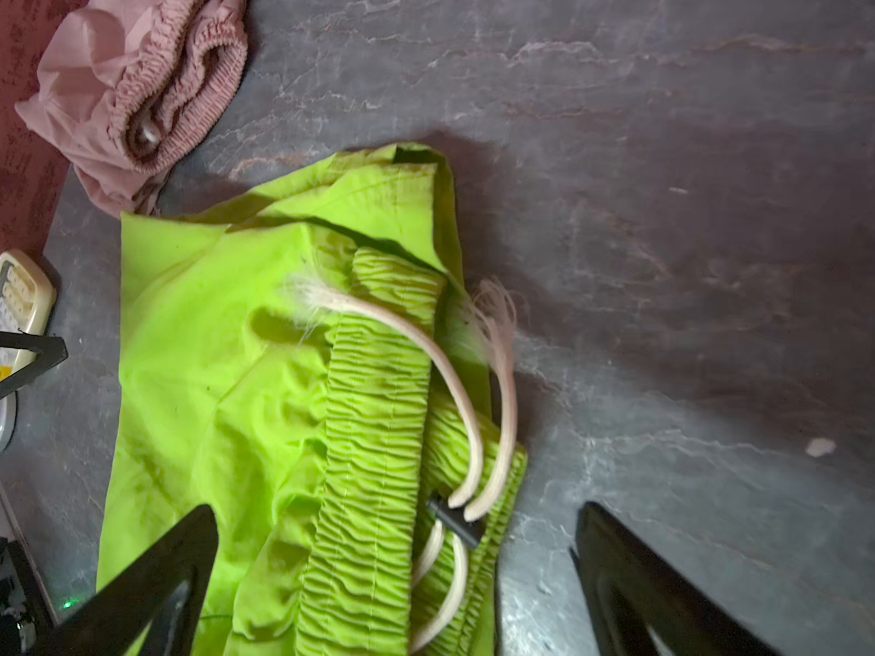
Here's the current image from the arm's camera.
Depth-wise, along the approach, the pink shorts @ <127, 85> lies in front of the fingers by 28.4 cm.
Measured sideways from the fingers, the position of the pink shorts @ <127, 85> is 20.7 cm left.
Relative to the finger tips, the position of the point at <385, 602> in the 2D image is lower.
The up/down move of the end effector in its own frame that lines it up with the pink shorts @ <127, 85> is 11.1 cm up.
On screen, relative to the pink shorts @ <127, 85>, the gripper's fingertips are lower.
